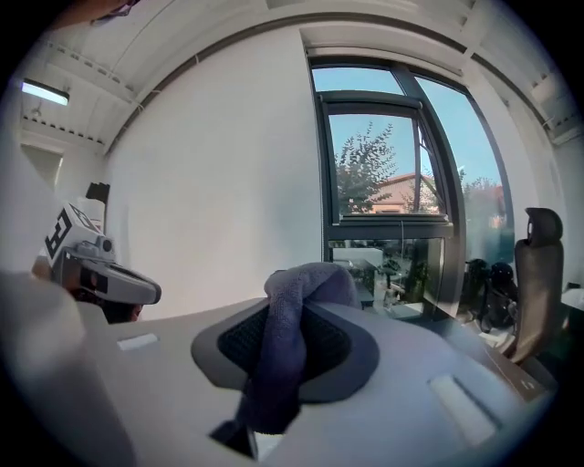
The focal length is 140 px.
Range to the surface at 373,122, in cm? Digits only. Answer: 67.8
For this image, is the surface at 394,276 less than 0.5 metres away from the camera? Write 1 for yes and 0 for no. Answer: 0
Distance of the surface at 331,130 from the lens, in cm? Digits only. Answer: 73.3
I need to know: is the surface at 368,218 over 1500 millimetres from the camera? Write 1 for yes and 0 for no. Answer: 0
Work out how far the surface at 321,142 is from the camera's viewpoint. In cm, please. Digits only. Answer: 63.4
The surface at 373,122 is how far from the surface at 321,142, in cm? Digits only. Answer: 46.0
